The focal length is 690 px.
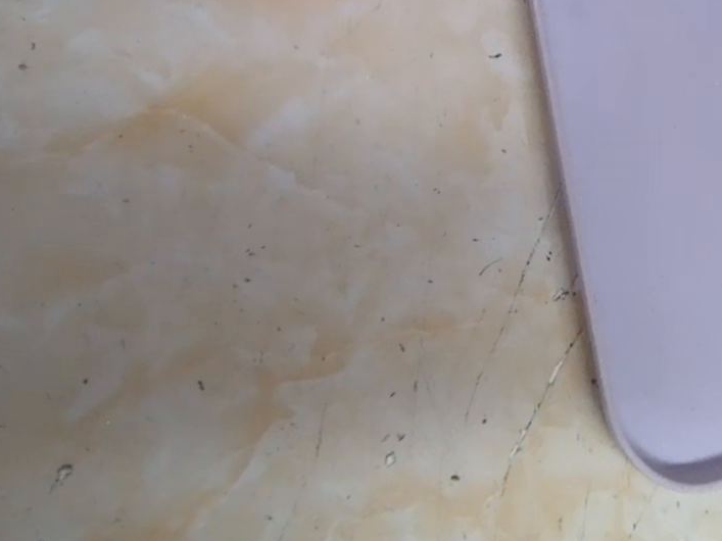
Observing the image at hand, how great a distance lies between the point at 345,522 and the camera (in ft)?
0.799

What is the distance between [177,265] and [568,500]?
0.151 meters

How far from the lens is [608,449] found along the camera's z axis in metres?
0.245

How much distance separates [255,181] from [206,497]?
0.096m

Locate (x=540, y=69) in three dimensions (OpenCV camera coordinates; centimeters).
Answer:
(7.1, -7.6, 27.0)

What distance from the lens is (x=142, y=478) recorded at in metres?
0.248

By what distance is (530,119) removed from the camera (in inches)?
10.66

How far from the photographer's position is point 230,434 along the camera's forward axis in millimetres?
250

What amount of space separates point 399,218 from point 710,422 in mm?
139

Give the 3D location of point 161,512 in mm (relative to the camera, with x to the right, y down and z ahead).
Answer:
(-53, 66, 246)

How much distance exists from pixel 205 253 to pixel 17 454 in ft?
0.231

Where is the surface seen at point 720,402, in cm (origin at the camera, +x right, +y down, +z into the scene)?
(13.6, 5.0, 24.5)

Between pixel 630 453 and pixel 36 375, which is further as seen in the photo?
pixel 36 375

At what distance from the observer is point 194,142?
269mm

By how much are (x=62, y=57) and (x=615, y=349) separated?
0.211 metres

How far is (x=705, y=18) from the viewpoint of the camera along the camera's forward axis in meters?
0.277

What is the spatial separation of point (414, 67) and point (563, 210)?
0.257 feet

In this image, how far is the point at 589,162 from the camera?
26.5 centimetres

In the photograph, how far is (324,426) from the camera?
250mm
